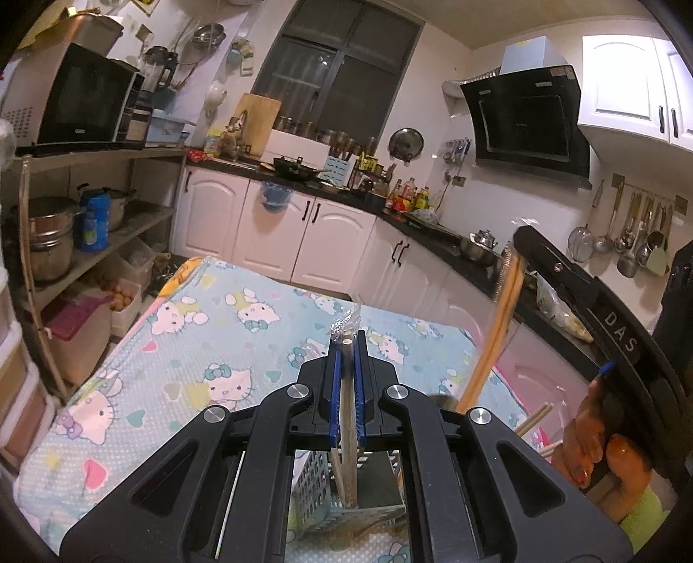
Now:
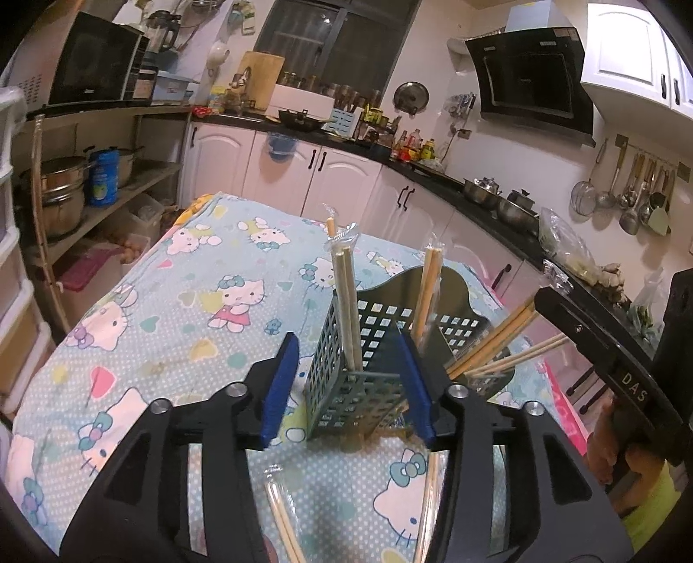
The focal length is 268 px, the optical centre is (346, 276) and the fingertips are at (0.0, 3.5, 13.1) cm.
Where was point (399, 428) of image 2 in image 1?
[389, 527]
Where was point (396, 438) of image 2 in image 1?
[384, 533]
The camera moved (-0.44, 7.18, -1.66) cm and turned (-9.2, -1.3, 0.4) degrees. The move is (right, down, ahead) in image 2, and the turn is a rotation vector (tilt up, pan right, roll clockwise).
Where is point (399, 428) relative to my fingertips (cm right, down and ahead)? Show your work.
Match in image 1: (389, 527)
Lens distortion: too large to triangulate
Depth ≈ 23.7 cm
Right of the camera ≈ 5.5 cm
Down from the camera ≈ 15.6 cm
From the fingertips = (right, down, depth) - fingertips = (5.5, 15.6, 23.7) - (0.0, 3.5, 13.1) = (5.5, 12.1, 10.6) cm
Is that point where the fingertips would close? no
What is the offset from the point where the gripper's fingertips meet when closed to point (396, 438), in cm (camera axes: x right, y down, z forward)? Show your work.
Match in image 1: (384, 533)
Lens distortion: too large to triangulate
Depth ≈ 23.5 cm
Right of the camera ≈ 5.1 cm
Down from the camera ≈ 16.6 cm
From the fingertips = (right, down, depth) - fingertips = (5.1, 16.6, 23.5) - (0.0, 3.5, 13.1) = (5.1, 13.1, 10.4) cm
Is that point where the fingertips would close? no
